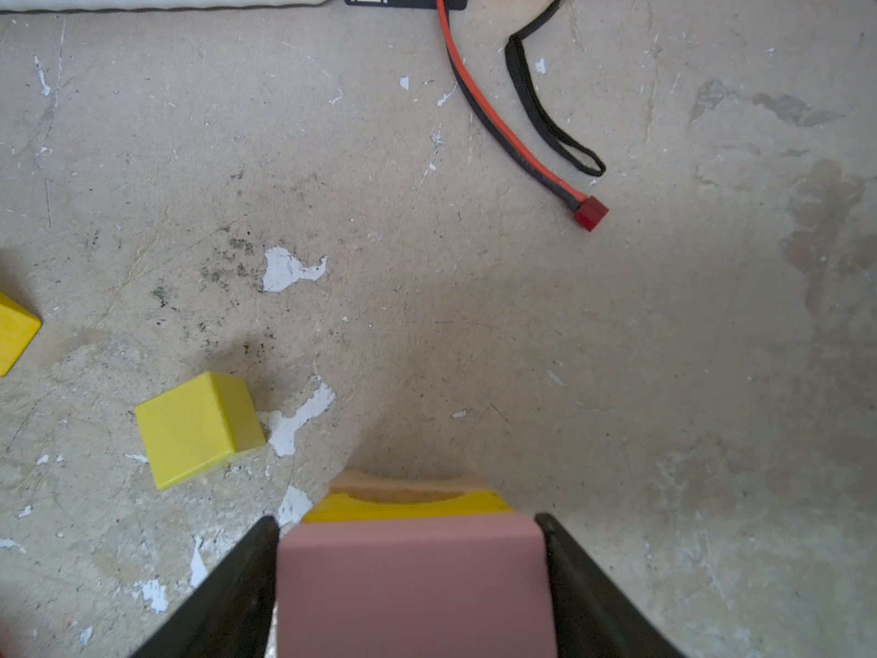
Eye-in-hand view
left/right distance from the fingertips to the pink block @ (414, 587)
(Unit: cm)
Right 0.3cm.

